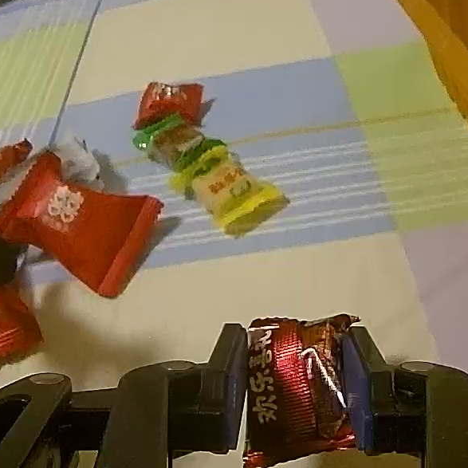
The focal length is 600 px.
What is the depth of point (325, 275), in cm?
22.4
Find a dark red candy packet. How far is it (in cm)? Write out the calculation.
Pixel: (297, 414)
Opposite edges: (298, 458), (302, 321)
Size in pixels = sqrt((302 - 298)^2 + (458 - 321)^2) = 137 px
Physical size ≈ 3.1 cm
Depth = focal length * physical size / size in pixels = 600 * 3.1 / 137 = 13.6 cm
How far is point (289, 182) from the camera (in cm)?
26.7
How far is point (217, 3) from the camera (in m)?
0.429
